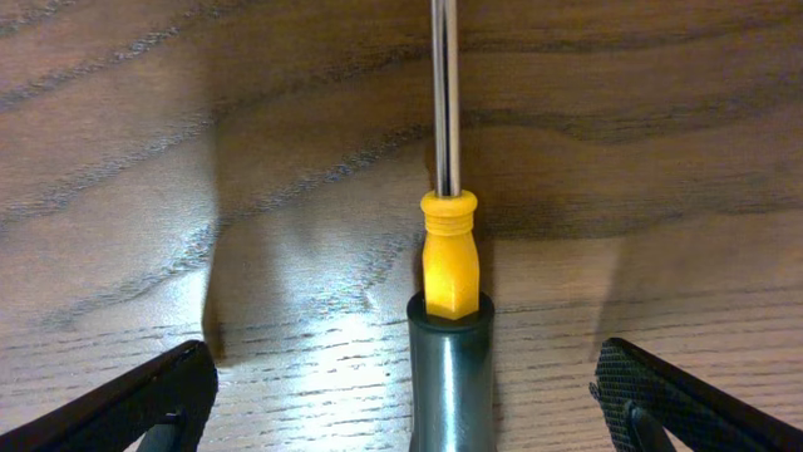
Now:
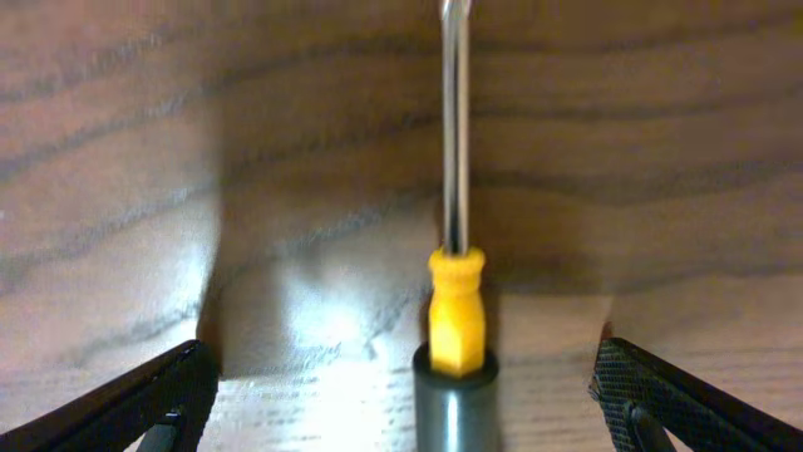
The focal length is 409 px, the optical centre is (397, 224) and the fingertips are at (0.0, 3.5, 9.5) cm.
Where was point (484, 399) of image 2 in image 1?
[480, 344]
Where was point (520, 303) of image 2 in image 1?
[515, 247]
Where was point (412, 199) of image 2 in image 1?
[402, 140]
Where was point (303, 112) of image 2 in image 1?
[283, 50]
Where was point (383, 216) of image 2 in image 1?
[373, 160]
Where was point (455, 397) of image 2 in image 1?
[450, 342]
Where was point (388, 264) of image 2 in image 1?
[380, 211]
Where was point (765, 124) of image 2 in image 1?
[766, 51]
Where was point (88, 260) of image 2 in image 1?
[68, 217]
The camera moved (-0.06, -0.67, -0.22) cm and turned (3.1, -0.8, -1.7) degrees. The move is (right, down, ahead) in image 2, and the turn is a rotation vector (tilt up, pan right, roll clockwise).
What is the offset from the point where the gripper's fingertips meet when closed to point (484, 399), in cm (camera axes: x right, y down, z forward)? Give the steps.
In image 1: (480, 344)
Lens distortion: small
Corrected for the turn = (480, 344) rotated by (-3.1, 0.8, 1.7) degrees = (483, 371)
Parallax in y = 371 − 399 = -28 px
Pixels from centre = 371 − 224 = 147 px
Depth = (focal length × move down − pixels from centre × move ahead) ÷ parallax = (409 × (-0.67) − 147 × (-0.22)) ÷ (-28) = (-274.03 − (-32.34)) ÷ (-28) = -241.69 ÷ (-28) = 8.6 cm
Right of the camera = (x − centre x) × depth ÷ focal length = (484 − 397) × 8.6 ÷ 409 = 1.8 cm
Down from the camera = (y − centre y) × depth ÷ focal length = (399 − 224) × 8.6 ÷ 409 = 3.7 cm
Offset = (right, down, depth) − fingertips = (1.8, 3.7, 8.6) − (0.0, 3.5, 9.5) = (1.8, 0.2, -0.9) cm
Between the fingers? yes
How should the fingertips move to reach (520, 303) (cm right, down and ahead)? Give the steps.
In image 1: (515, 247)
Lens distortion: small
Corrected for the turn = (515, 247) rotated by (-3.1, 0.8, 1.7) degrees = (521, 273)
Parallax in y = 273 − 303 = -30 px
Pixels from centre = 273 − 224 = 49 px
Depth = (focal length × move down − pixels from centre × move ahead) ÷ parallax = (409 × (-0.67) − 49 × (-0.22)) ÷ (-30) = (-274.03 − (-10.78)) ÷ (-30) = -263.25 ÷ (-30) = 8.8 cm
Right of the camera = (x − centre x) × depth ÷ focal length = (520 − 397) × 8.8 ÷ 409 = 2.6 cm
Down from the camera = (y − centre y) × depth ÷ focal length = (303 − 224) × 8.8 ÷ 409 = 1.7 cm
Offset = (right, down, depth) − fingertips = (2.6, 1.7, 8.8) − (0.0, 3.5, 9.5) = (2.6, -1.8, -0.7) cm
Between the fingers? no
